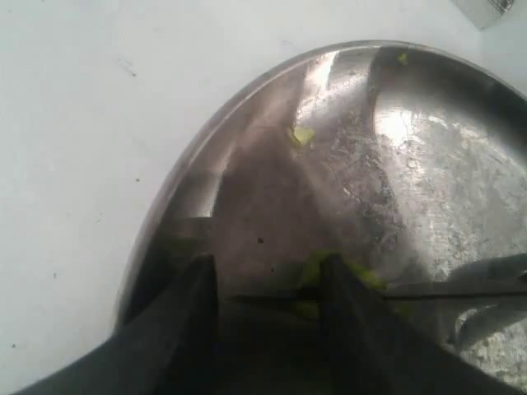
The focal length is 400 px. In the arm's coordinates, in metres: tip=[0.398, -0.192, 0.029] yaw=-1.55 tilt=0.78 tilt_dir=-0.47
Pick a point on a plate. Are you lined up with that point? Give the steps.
Plate: pixel (427, 148)
Spot straight below the gripper: (266, 287)
Offset right in the picture ≈ 0.067 m
Offset up in the picture ≈ 0.054 m
Picture right, in the arm's axes = (cos(yaw), sin(yaw)) = (cos(-1.55), sin(-1.55)) = (0.021, -1.000)
Picture up, in the arm's axes = (-sin(yaw), cos(yaw)) = (1.000, 0.021)
Move = offset right * picture right + offset up * picture up = 0.067 * (0.021, -1.000) + 0.054 * (1.000, 0.021) = (0.055, -0.066) m
Goal = tip + move = (0.398, -0.192) + (0.055, -0.066) = (0.453, -0.258) m
Distance to move = sqrt(0.055^2 + (-0.066)^2) = 0.086 m
Lined up (within 0.02 m)? 0.086 >= 0.02, so no
